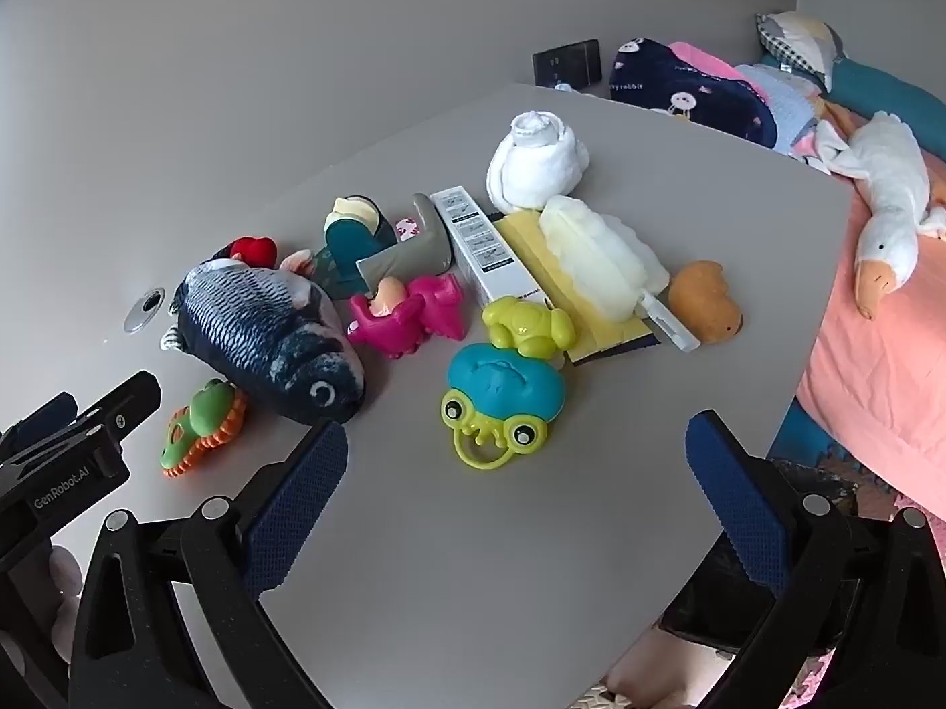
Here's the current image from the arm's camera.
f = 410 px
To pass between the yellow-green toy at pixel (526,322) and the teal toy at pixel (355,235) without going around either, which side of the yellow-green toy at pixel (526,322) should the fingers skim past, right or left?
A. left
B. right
A
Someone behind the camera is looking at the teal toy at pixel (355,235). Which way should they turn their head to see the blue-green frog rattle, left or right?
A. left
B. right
B
